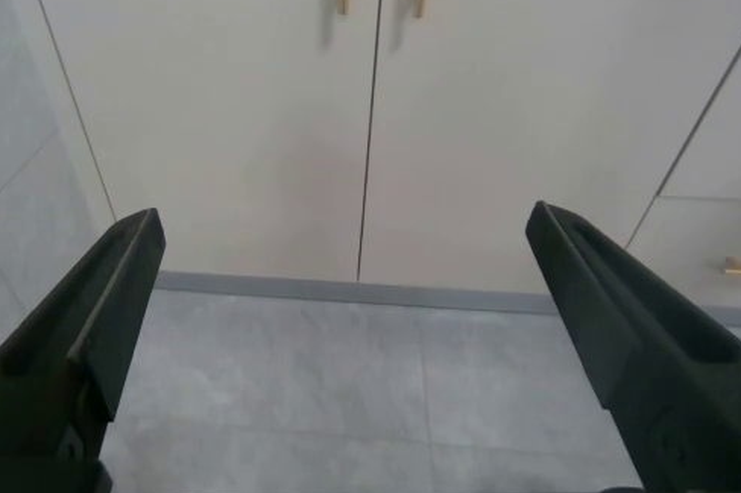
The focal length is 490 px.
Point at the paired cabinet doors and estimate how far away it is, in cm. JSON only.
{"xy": [357, 117], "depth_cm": 66.2}
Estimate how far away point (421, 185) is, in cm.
73.3
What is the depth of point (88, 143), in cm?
72.4
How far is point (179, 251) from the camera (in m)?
0.87
